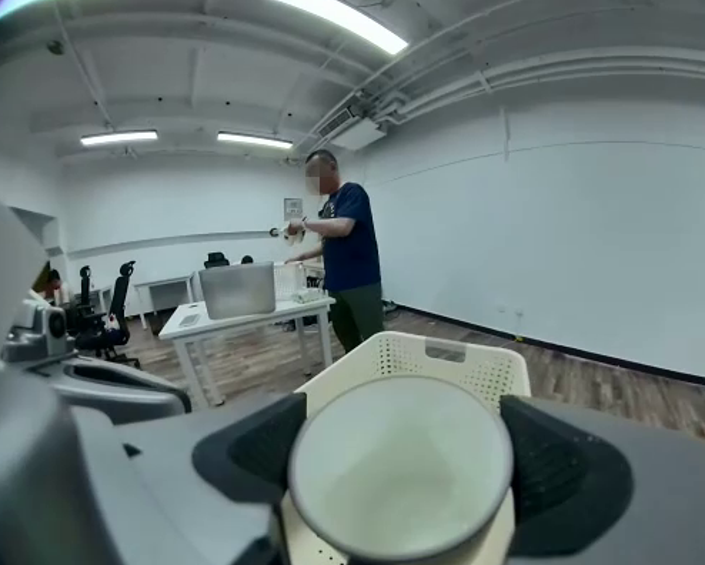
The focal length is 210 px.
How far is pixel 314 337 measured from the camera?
8.454 feet

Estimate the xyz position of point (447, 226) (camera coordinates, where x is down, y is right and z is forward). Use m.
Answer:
(-0.724, 1.163, 2.474)

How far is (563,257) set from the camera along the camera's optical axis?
4.649ft

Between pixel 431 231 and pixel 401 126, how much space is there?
1787mm

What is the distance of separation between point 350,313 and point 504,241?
5.975 feet

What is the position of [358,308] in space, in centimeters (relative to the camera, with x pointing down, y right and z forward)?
(15.5, 3.6, 126.8)

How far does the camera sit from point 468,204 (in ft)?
7.211

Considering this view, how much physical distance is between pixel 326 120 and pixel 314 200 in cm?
230.7

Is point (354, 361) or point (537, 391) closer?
point (354, 361)

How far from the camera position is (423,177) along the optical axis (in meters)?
2.685

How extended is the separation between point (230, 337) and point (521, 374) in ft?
10.532

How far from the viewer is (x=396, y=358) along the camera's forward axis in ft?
1.226

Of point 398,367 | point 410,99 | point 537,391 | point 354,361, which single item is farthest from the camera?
point 410,99

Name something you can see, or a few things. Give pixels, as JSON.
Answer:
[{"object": "pale cup", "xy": [398, 477]}]

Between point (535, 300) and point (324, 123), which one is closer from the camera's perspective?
point (535, 300)

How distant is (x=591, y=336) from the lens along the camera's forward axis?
3.981 feet

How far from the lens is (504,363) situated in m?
0.256

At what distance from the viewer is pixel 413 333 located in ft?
8.059
